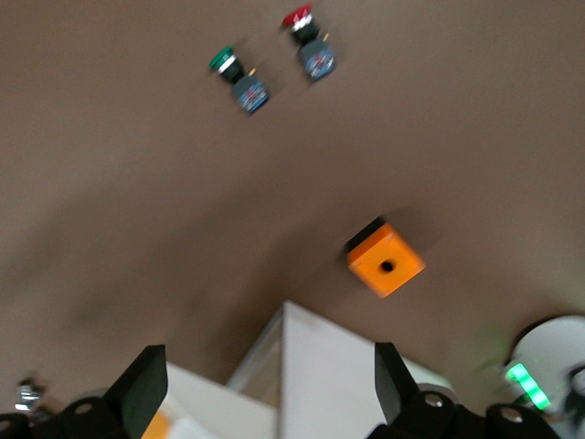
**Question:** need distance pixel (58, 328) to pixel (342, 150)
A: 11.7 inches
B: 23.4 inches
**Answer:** B: 23.4 inches

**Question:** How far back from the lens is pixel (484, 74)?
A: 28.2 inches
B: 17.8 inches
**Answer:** B: 17.8 inches

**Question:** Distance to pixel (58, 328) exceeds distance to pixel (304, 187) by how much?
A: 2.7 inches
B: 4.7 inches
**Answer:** B: 4.7 inches

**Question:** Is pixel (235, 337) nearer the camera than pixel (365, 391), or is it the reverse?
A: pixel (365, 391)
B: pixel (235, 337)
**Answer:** A: pixel (365, 391)

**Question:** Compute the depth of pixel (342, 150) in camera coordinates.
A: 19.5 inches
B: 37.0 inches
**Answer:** A: 19.5 inches

